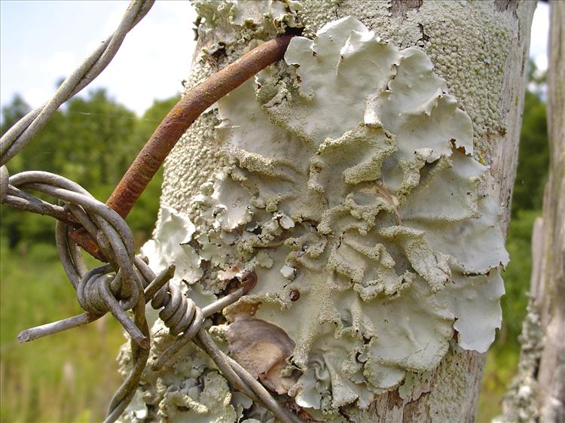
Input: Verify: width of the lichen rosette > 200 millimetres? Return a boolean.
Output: false
